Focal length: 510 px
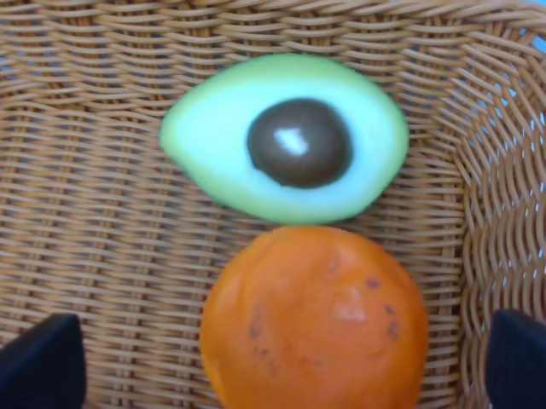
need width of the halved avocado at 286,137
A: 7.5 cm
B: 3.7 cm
A: 7.5 cm
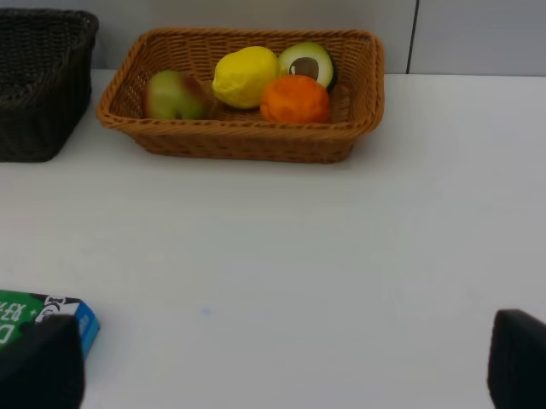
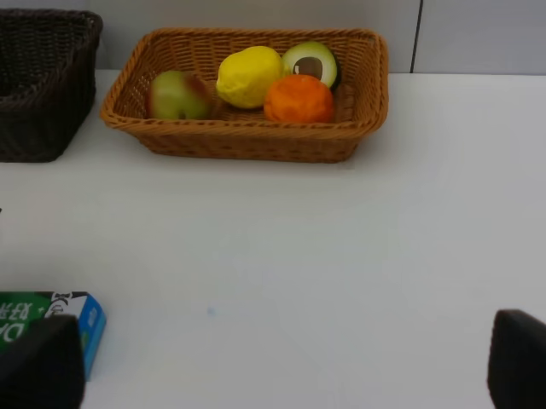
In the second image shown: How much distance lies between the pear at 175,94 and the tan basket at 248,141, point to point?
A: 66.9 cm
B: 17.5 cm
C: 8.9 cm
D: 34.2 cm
C: 8.9 cm
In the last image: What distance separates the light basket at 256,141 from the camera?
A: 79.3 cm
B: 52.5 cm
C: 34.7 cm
B: 52.5 cm
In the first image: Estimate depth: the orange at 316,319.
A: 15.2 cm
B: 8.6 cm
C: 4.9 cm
A: 15.2 cm
